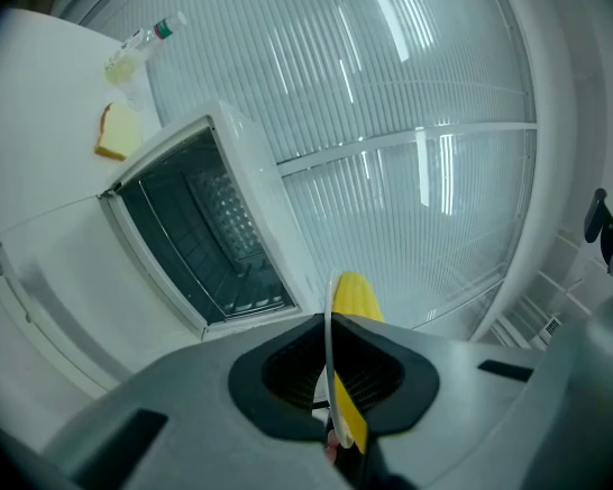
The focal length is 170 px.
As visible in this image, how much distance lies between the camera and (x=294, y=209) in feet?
1.635

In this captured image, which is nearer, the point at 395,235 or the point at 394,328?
the point at 394,328

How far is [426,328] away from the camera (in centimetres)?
90.8

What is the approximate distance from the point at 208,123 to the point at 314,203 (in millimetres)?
367

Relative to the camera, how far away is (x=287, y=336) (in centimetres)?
7.9

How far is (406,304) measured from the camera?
75.5 cm

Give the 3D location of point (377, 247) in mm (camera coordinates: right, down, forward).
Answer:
(256, 13, 579)

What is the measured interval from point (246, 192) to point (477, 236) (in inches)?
37.88

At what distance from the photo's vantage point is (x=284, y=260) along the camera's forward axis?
245 millimetres

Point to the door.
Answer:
[70, 279]

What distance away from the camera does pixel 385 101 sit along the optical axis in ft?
1.103

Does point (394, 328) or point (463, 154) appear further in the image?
point (463, 154)

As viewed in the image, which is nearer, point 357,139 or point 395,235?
point 357,139

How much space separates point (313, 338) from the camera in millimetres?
91

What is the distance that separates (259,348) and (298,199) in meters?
0.453

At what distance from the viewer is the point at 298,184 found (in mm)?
462

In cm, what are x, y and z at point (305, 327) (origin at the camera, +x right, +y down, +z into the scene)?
(-0.1, 4.5, 8.9)

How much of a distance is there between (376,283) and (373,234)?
9.44 inches
